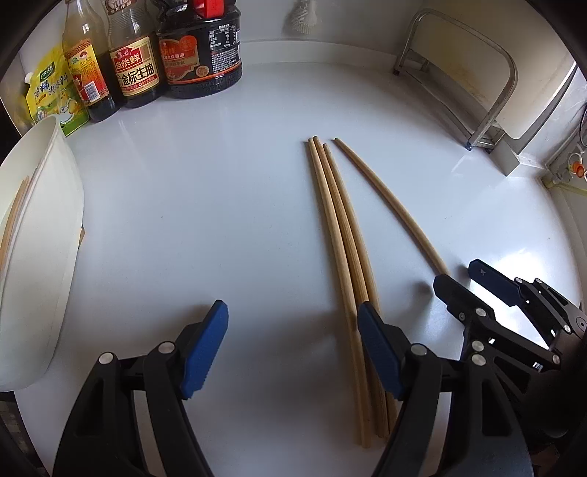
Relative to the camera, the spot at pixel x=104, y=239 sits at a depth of 0.13 m.
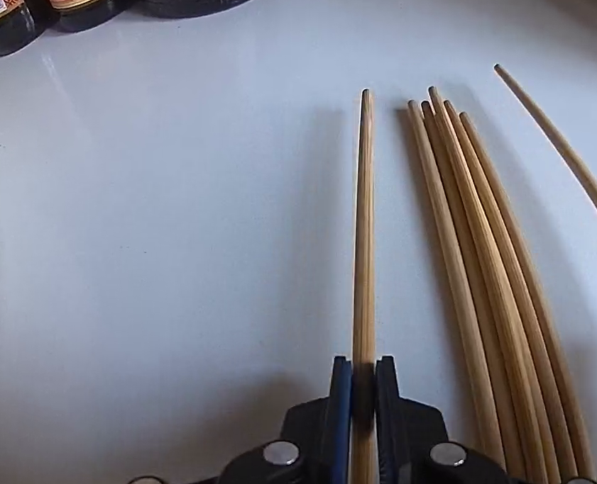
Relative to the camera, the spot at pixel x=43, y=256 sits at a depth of 0.17 m.
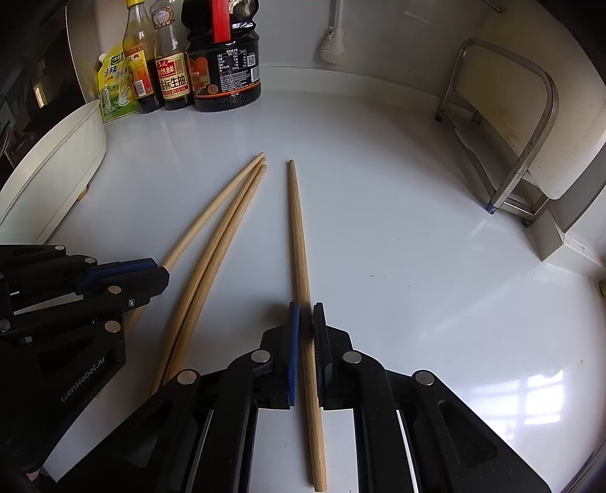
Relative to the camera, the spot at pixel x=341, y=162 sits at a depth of 0.20 m.
